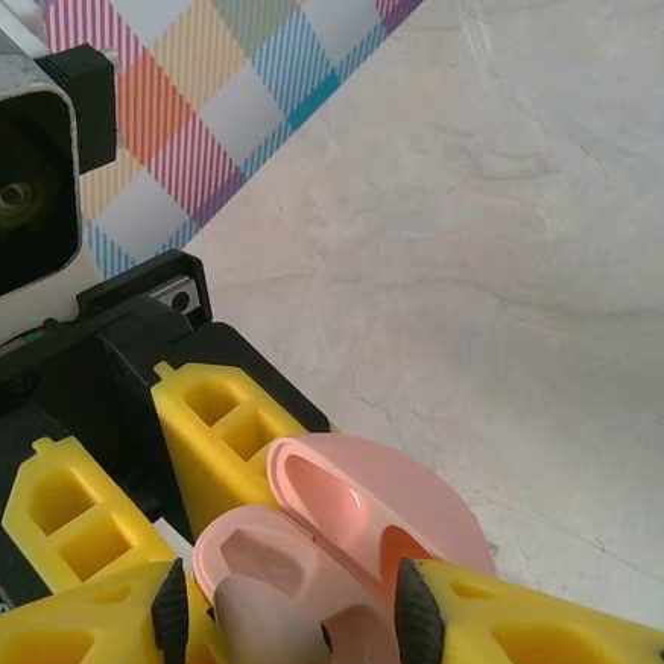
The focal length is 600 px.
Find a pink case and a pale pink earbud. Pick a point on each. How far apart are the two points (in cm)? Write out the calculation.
Pink case: at (365, 508), depth ≈ 9.5 cm
Pale pink earbud: at (274, 638), depth ≈ 9.2 cm
Gap across the image ≈ 2.4 cm
Depth gap = 9.5 - 9.2 = 0.3 cm
Distance = sqrt(gap across the image^2 + depth gap^2) = sqrt(2.4^2 + 0.3^2) = 2.4 cm
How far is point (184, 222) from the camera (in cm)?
74.9
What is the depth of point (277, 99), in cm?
73.4
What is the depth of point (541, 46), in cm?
55.1
